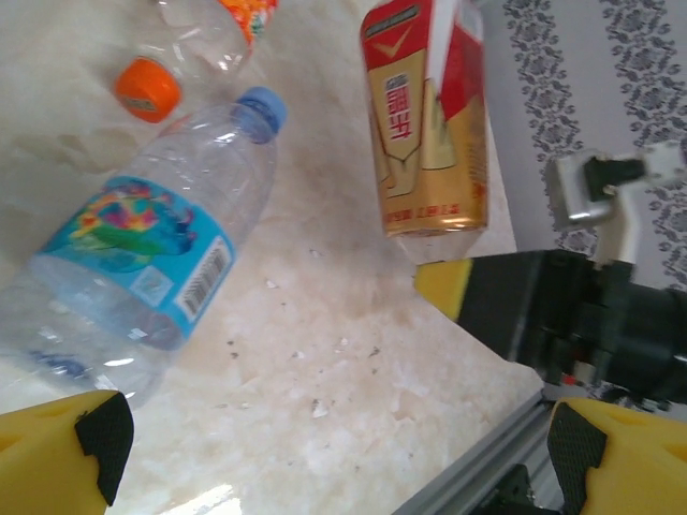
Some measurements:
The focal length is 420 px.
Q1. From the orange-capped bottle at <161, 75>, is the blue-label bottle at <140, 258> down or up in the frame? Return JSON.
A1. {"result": "down"}

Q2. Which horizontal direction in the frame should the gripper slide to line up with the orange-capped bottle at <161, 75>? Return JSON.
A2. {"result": "left"}

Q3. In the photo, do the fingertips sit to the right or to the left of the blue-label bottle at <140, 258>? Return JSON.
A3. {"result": "right"}

